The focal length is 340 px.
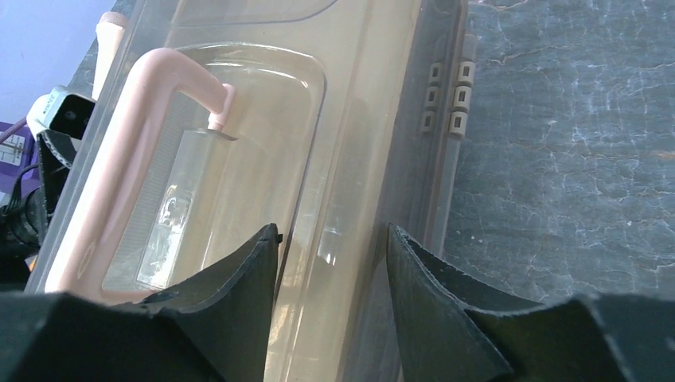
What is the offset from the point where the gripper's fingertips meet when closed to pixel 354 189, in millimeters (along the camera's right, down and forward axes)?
(10, -18, 7)

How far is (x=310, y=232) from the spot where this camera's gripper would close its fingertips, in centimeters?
1.3

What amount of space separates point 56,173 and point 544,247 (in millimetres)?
414

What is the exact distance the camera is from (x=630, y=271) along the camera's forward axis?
27.2cm

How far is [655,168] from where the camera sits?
0.929 feet

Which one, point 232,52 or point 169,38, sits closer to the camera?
point 232,52

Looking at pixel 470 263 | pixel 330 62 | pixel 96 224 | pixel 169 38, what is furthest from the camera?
pixel 470 263

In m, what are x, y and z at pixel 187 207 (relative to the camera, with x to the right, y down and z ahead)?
(-0.083, 0.008, 0.193)

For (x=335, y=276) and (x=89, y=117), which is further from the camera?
(x=89, y=117)

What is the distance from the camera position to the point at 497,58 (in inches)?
13.84

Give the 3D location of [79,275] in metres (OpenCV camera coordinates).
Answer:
(-0.090, 0.029, 0.120)

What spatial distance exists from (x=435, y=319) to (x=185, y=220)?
6.28 inches

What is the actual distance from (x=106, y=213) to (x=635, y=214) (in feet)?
1.197

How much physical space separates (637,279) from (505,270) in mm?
94

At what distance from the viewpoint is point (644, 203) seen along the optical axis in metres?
0.280

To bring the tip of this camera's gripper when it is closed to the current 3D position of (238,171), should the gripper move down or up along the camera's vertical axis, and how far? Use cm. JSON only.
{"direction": "up", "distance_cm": 2.9}

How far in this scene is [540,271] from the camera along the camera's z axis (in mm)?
292

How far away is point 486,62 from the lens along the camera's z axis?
35.4cm

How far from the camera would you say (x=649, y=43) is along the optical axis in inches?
12.14

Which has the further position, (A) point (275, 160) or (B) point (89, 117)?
(B) point (89, 117)

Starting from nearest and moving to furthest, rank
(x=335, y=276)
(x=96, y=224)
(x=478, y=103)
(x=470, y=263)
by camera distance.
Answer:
(x=96, y=224)
(x=335, y=276)
(x=470, y=263)
(x=478, y=103)

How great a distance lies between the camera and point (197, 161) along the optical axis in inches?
7.59

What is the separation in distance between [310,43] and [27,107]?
69.1 centimetres

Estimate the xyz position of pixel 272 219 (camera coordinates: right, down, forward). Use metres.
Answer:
(-0.037, 0.016, 0.200)

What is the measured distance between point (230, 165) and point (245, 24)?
0.085 m

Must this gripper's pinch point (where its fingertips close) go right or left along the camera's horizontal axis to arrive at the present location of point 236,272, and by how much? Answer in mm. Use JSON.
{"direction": "left", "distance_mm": 25}

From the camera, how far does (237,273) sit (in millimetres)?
90
